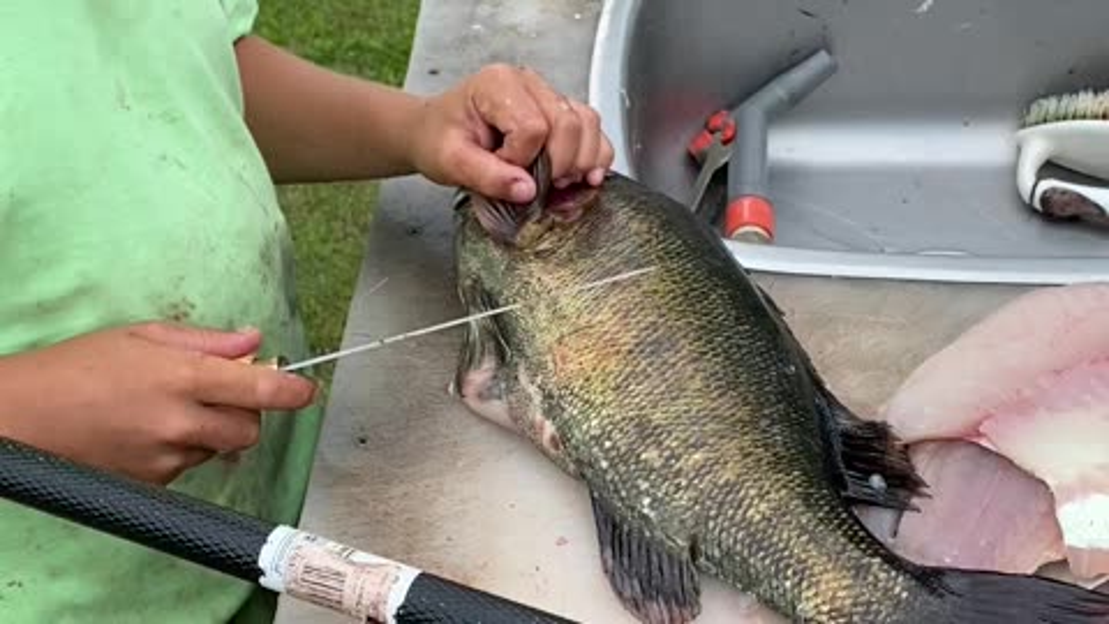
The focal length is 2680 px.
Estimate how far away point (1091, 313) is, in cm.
121.5
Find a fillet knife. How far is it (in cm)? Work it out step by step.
Position in the image: (449, 322)
Edge pixels: (283, 368), (652, 266)
Span in pixels = sqrt((652 - 283)^2 + (368 - 266)^2) = 383 px
Actual span ≈ 18.0 cm
Distance = focal length * actual span / span in pixels = 2680 * 18.0 / 383 = 126.0 cm
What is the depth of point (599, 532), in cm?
117.0
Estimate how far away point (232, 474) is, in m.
1.297
